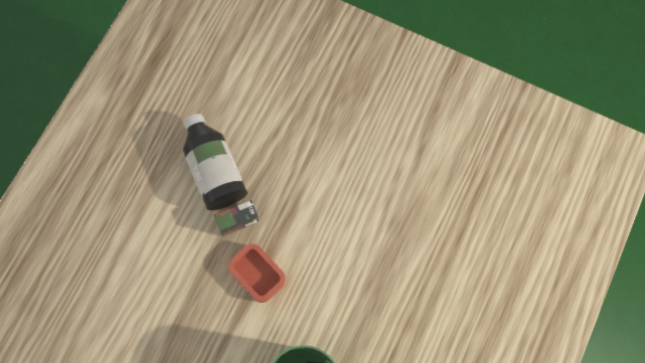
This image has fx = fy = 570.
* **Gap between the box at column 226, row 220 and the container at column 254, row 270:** 0.030 m
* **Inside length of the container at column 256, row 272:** 0.062 m
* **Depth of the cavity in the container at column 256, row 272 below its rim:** 0.018 m
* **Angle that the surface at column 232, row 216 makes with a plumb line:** 90°
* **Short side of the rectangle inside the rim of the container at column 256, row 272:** 0.040 m
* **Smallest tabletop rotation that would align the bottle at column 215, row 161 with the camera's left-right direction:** 66°
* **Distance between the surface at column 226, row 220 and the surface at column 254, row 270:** 0.083 m
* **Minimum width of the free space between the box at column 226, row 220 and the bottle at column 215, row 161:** 0.015 m
